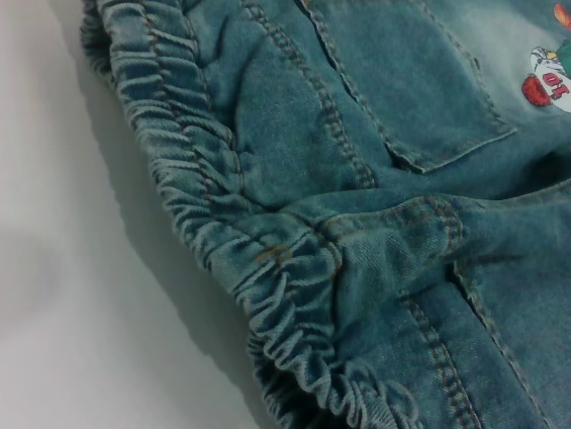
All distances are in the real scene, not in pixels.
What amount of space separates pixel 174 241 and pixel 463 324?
106mm

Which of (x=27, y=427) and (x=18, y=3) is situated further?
(x=18, y=3)

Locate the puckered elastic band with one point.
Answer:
(225,204)

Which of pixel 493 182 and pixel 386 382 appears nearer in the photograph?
pixel 386 382

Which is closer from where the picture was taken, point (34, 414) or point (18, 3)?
point (34, 414)

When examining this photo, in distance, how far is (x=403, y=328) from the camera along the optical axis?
20.6 cm

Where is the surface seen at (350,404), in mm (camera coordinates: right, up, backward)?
(19, -55, -179)

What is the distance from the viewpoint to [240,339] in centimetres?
21.9

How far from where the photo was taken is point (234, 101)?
22.4 centimetres

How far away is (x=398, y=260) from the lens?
19.8 cm

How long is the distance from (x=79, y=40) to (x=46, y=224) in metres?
0.081

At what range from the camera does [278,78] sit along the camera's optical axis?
225 millimetres

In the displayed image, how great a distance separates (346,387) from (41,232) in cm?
10.8

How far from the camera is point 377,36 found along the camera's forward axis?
0.898ft

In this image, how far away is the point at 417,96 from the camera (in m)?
0.267

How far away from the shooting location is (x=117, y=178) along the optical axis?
22.4 cm

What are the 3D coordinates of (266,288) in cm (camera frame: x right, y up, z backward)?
(-0.6, -2.1, -17.8)

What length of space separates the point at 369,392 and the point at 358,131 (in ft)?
0.319
